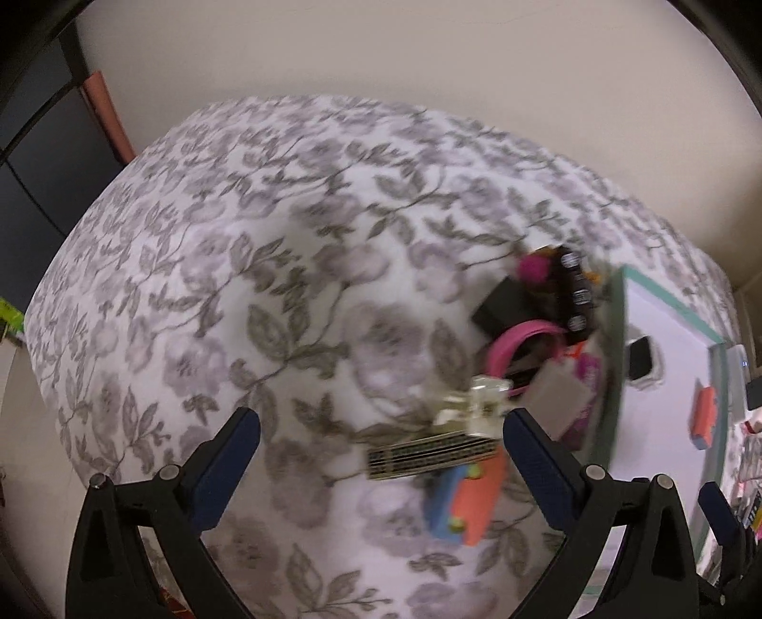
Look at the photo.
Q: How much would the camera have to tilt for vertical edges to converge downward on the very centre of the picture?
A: ~27°
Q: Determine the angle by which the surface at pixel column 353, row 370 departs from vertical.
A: ~90°
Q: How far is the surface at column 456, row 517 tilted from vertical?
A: ~87°
